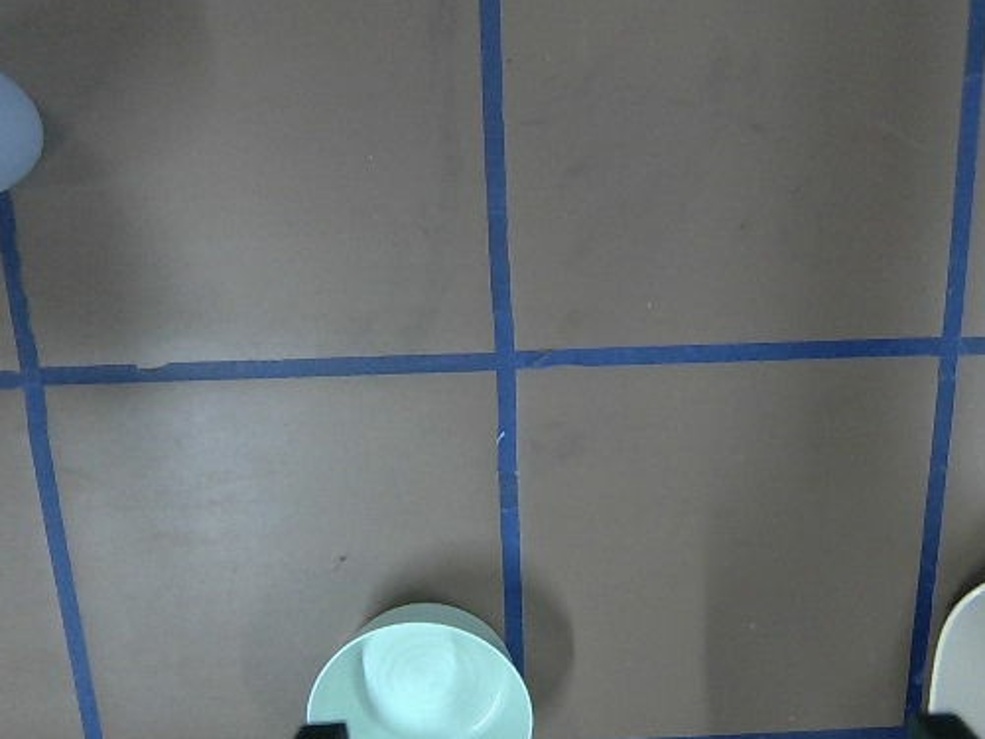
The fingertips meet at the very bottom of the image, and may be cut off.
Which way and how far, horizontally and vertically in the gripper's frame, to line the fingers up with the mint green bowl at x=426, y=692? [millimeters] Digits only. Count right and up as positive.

-87, -145

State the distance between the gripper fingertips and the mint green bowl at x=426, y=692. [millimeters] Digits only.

390

